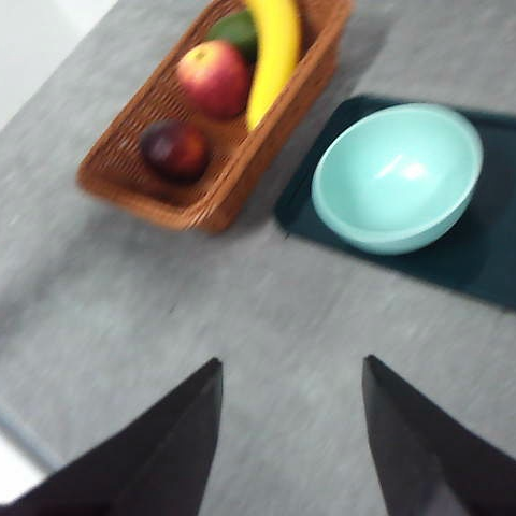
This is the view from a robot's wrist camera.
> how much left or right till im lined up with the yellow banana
Left by 16 mm.
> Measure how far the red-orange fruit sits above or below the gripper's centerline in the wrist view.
Up by 65 mm.
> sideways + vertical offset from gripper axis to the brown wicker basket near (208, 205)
Left by 70 mm and down by 35 mm.
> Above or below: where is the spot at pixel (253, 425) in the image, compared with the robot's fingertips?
Below.
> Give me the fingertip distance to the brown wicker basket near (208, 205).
About 302 mm.
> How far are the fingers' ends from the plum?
About 387 mm.
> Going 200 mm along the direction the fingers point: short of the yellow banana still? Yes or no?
Yes.
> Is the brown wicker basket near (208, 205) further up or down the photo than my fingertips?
Up.
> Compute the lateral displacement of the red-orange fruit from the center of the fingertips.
Left by 76 mm.
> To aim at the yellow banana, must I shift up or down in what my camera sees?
Up.
